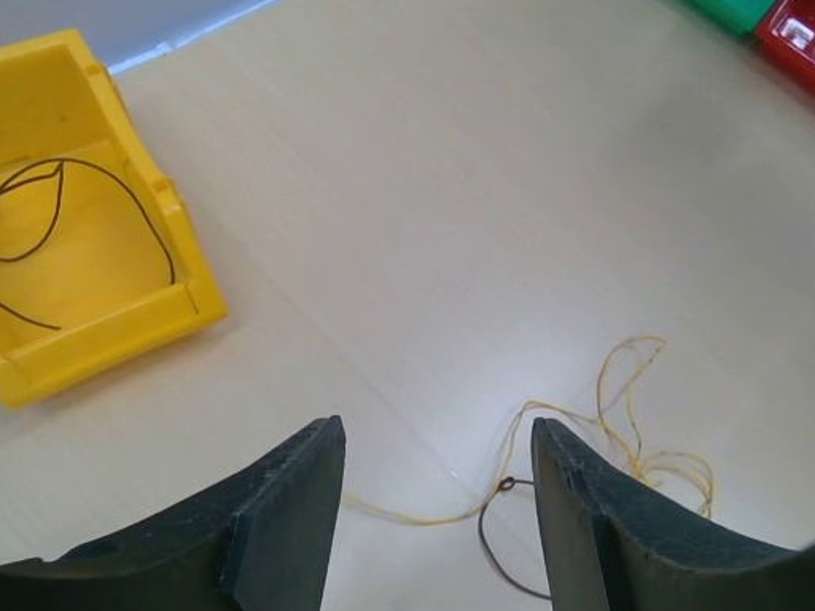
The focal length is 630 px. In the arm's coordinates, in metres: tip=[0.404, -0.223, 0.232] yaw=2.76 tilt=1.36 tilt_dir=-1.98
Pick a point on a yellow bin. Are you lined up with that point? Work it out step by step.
Yellow bin: pixel (80, 271)
Going straight down, the gripper lands at: (394, 565)
Gap right in the picture ≈ -0.197 m
Gap up in the picture ≈ 0.162 m
Picture right, in the arm's axes = (cos(yaw), sin(yaw)) = (cos(2.76), sin(2.76)) = (-0.928, 0.372)
Picture up, in the arm's axes = (-sin(yaw), cos(yaw)) = (-0.372, -0.928)
Move = gap right × picture right + gap up × picture up = -0.197 × (-0.928, 0.372) + 0.162 × (-0.372, -0.928) = (0.123, -0.224) m
New position = tip + move = (0.404, -0.223) + (0.123, -0.224) = (0.527, -0.447) m
Length of the move = √(0.123² + (-0.224)²) = 0.256 m
Lined up (within 0.02 m)? 0.256 ≥ 0.02, so no
